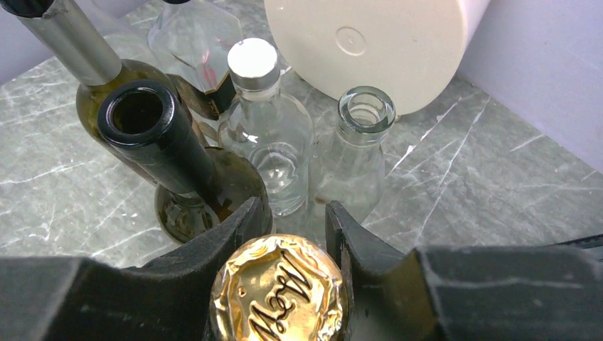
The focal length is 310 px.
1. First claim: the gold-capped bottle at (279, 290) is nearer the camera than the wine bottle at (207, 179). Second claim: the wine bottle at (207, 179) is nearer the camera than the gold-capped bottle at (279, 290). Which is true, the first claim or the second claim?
The first claim
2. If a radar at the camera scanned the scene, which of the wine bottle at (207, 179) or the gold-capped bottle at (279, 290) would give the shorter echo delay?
The gold-capped bottle
